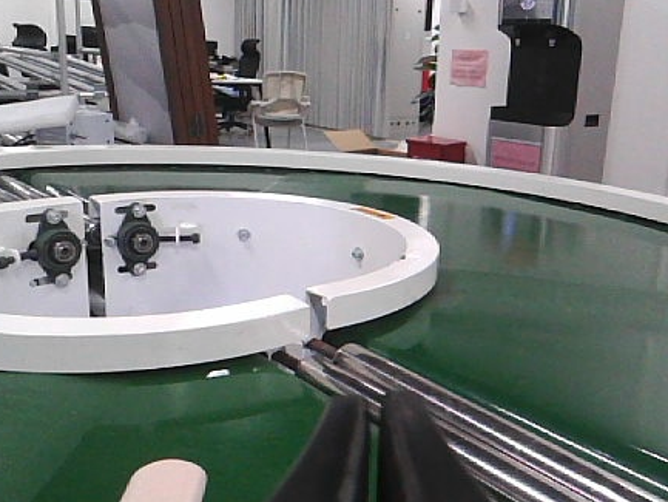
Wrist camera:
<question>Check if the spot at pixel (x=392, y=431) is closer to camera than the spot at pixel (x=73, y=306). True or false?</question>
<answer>true</answer>
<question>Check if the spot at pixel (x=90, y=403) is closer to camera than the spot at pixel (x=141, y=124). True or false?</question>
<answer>true</answer>
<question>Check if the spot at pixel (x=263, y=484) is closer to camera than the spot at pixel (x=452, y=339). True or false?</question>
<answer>true</answer>
